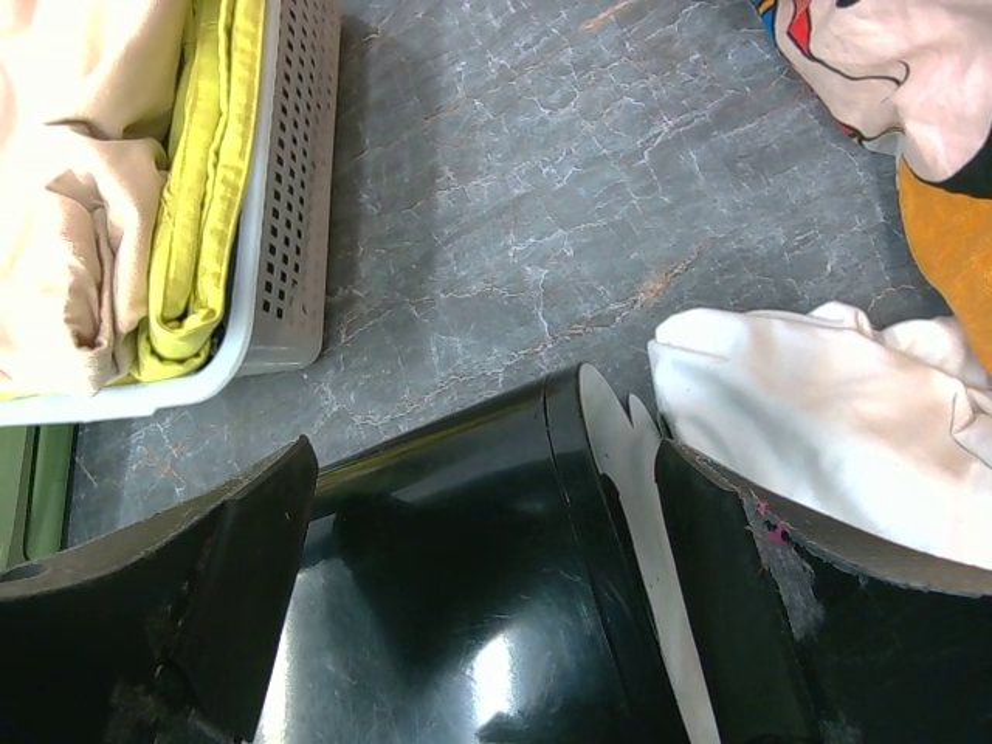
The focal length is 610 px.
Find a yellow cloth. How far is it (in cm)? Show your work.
Position in the image: (214, 115)
Edge pixels: (166, 185), (242, 197)
Size in the image = sqrt((242 - 166)^2 + (197 - 185)^2) = 77 px
Actual size: about 3.4 cm
Depth = focal length * actual size / size in the image = 610 * 3.4 / 77 = 26.9 cm
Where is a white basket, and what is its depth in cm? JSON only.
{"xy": [273, 326], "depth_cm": 32.0}
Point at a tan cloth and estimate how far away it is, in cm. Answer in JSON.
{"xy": [104, 166], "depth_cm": 26.2}
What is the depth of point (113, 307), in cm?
26.0
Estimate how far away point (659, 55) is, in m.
0.33
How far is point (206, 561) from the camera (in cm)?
9.3
